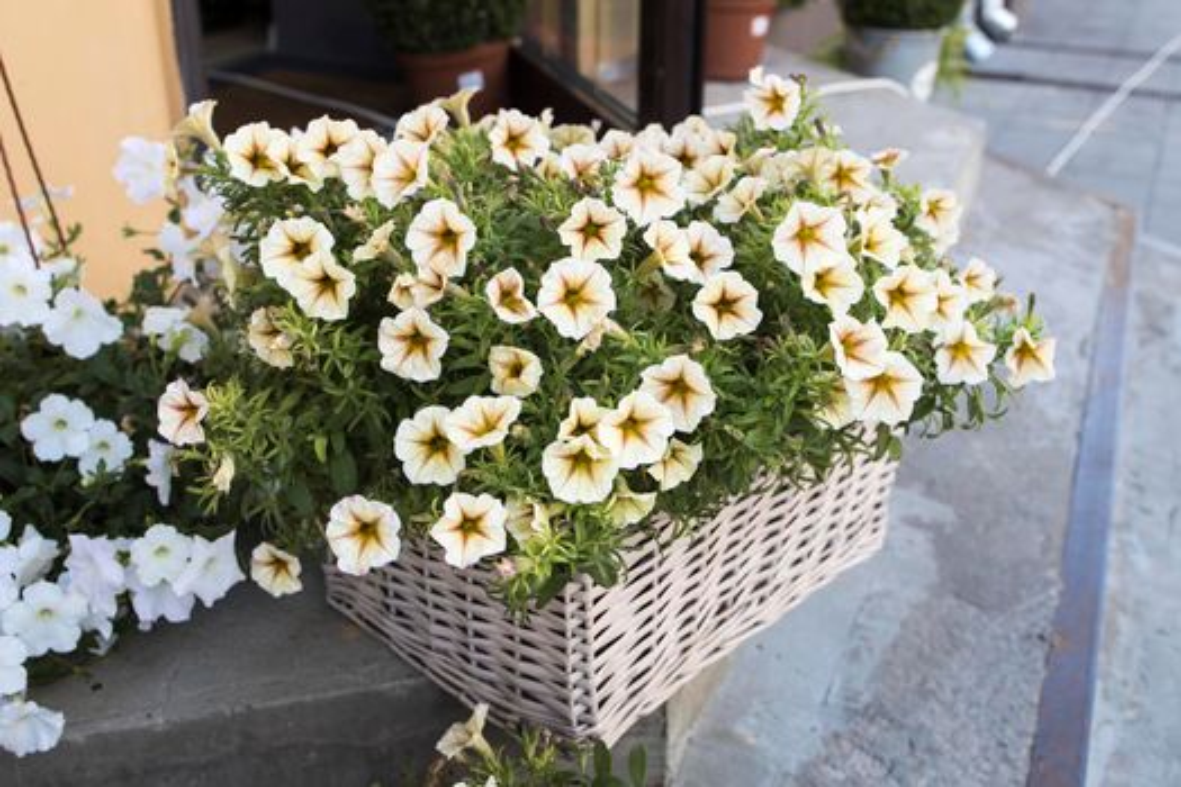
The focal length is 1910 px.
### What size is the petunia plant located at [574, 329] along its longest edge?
0.62m

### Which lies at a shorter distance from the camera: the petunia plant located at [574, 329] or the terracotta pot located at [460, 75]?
The petunia plant

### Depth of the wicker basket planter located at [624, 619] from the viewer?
1.41m

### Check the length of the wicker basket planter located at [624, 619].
0.38m

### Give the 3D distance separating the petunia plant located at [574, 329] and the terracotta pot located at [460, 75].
2.04m

